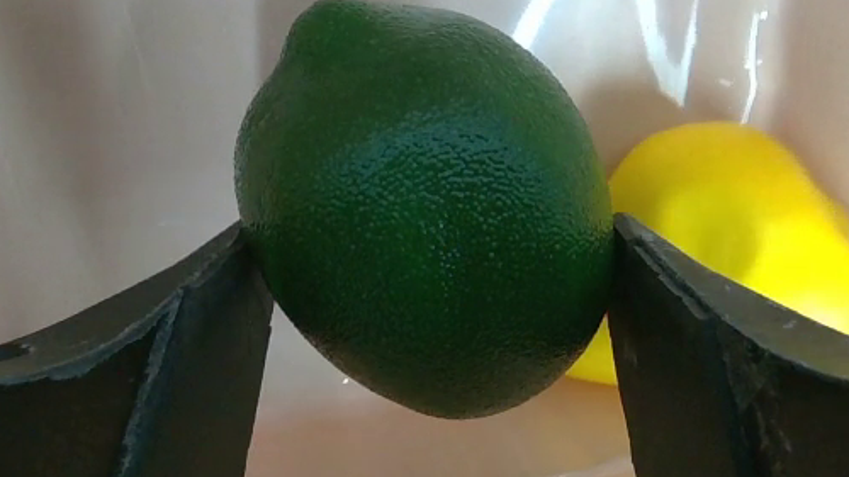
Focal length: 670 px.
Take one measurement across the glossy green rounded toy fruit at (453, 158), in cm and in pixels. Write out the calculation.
True span ~ 6.3 cm
Edges: (342, 369), (515, 44)
Apparent span = sqrt((515 - 342)**2 + (369 - 44)**2) = 368 px
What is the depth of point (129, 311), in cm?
9.1
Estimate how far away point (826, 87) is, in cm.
21.0
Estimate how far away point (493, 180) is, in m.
0.10
